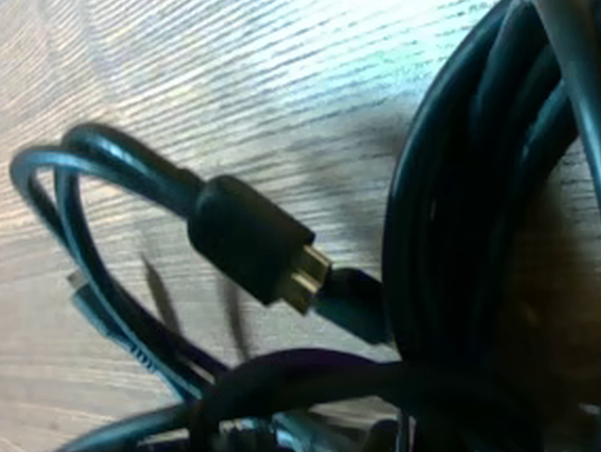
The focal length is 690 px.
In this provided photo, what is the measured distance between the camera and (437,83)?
11.4 centimetres

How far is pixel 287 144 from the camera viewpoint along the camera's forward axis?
181mm

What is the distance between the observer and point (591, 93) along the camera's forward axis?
0.071 meters

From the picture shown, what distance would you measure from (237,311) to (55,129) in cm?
13.0

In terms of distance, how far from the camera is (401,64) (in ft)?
0.475

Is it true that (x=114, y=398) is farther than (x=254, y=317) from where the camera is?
Yes

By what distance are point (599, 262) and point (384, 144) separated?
5.6 cm

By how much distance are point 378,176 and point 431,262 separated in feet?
0.126

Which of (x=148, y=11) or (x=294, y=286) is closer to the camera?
(x=294, y=286)

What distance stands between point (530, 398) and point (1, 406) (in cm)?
38.7

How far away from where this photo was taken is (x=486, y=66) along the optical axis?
106 mm

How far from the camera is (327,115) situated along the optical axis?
166 millimetres

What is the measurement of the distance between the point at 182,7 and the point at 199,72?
0.020m

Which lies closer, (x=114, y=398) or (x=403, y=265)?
(x=403, y=265)

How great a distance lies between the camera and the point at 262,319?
0.675 feet

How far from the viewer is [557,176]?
0.394 ft

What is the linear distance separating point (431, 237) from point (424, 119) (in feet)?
0.071

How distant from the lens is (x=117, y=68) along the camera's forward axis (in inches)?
9.62

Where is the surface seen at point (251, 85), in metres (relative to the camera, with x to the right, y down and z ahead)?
(-0.012, -0.038, 0.188)

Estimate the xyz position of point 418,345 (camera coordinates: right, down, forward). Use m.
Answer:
(0.022, 0.021, 0.122)

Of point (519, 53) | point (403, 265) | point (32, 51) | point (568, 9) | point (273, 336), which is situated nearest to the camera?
point (568, 9)

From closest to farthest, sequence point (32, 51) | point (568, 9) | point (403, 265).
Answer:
point (568, 9), point (403, 265), point (32, 51)

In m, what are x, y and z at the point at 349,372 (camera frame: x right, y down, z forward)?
(0.009, 0.026, 0.121)
